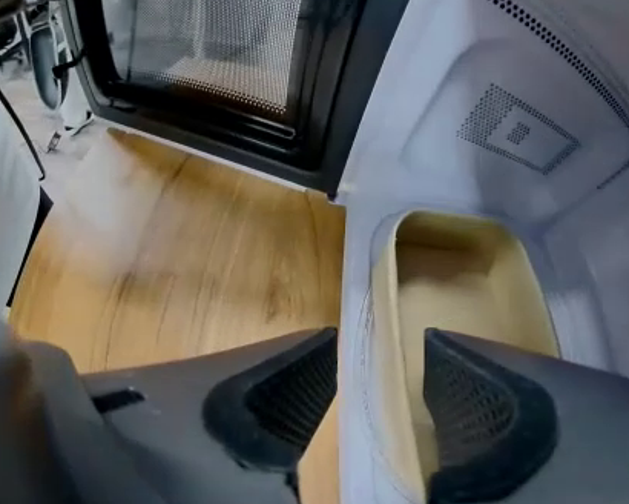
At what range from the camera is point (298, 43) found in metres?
0.108

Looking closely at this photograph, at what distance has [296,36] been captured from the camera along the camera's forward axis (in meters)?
0.104

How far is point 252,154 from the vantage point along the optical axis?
0.610ft

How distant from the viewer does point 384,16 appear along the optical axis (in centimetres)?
7.5

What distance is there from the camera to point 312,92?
0.434 ft

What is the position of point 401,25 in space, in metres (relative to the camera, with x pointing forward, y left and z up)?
(0.075, -0.034, 0.109)

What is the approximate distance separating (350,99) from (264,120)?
0.079 m

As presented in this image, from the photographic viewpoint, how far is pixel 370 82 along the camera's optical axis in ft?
0.351

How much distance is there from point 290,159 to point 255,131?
3.7 cm

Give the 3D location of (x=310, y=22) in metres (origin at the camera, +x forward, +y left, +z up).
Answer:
(0.094, 0.011, 0.123)

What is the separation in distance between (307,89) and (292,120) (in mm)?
31

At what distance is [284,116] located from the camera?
0.523ft

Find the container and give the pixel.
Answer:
(464, 280)

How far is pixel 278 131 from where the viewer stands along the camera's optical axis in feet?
0.567
